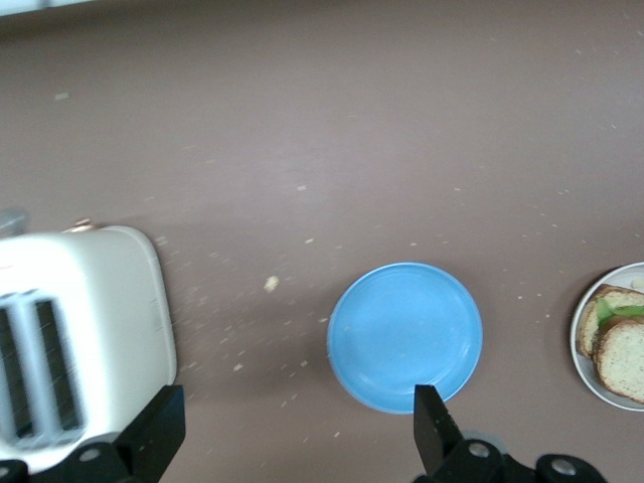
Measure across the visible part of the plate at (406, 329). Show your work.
Physical size ≈ 20.0 cm
Opposite edges: (331, 363), (477, 310)
Apparent size = √((477 − 331)² + (363 − 310)²) = 155 px
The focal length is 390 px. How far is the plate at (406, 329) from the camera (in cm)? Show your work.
Depth = focal length × physical size / apparent size = 390 × 20.0 / 155 = 50.3 cm
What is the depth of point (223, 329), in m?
0.521
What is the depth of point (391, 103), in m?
0.505
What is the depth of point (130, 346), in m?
0.406
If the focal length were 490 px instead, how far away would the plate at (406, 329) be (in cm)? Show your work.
Depth = focal length × physical size / apparent size = 490 × 20.0 / 155 = 63.2 cm
